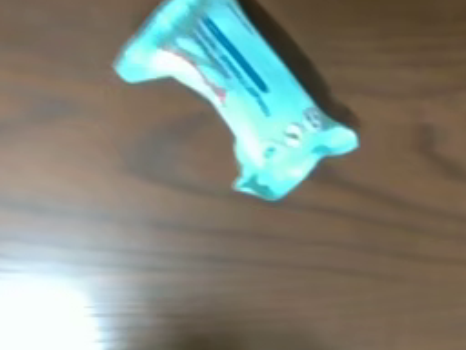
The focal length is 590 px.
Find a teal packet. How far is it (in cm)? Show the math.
Pixel: (237, 77)
Endpoints: (158, 7), (316, 165)
Span in pixels = √((316 - 158)² + (165 - 7)²) = 223 px
Physical span ≈ 12.0 cm
Distance from the camera = focal length · physical span / span in pixels = 590 · 12.0 / 223 = 31.7 cm
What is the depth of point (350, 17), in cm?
34.2
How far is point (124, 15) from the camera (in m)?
0.333
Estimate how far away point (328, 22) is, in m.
0.342
